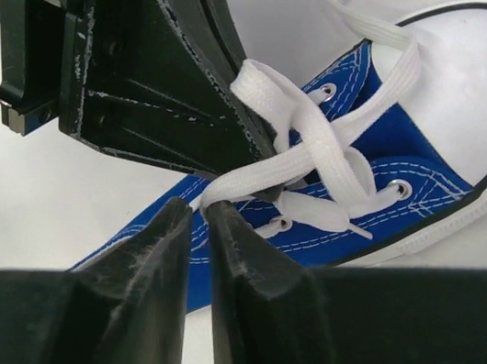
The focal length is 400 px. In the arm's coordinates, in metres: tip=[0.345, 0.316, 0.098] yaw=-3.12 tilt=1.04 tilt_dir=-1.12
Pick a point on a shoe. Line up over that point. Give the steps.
Shoe: at (418, 129)
Going straight down, the gripper lands at: (291, 195)
Gap right in the picture ~ 0.069 m
Gap up in the picture ~ 0.030 m
Picture right, in the arm's axes = (cos(yaw), sin(yaw)) = (cos(-3.12), sin(-3.12)) = (-1.000, -0.022)
Picture up, in the arm's axes = (-sin(yaw), cos(yaw)) = (0.022, -1.000)
Move = gap right * picture right + gap up * picture up = 0.069 * (-1.000, -0.022) + 0.030 * (0.022, -1.000) = (-0.068, -0.032) m
Goal = tip + move = (0.345, 0.316) + (-0.068, -0.032) = (0.277, 0.284) m
Distance to move = sqrt((-0.068)**2 + (-0.032)**2) = 0.075 m
Lined up before the move (within 0.02 m)? 0.075 >= 0.02, so no
